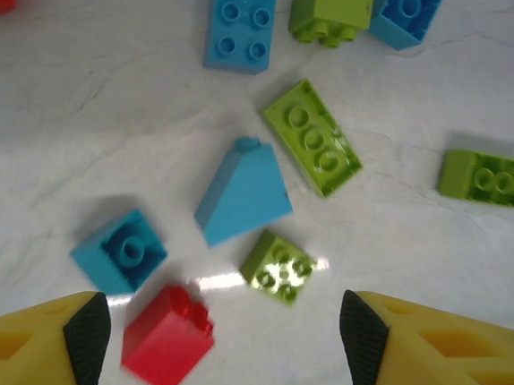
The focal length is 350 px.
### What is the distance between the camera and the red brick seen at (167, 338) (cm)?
~17.6 centimetres

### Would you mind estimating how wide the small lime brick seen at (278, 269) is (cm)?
~3.6 centimetres

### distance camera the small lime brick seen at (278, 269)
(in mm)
~198 millimetres

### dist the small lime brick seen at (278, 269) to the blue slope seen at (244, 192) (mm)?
~54 millimetres

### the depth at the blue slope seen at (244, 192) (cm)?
~17.5 centimetres

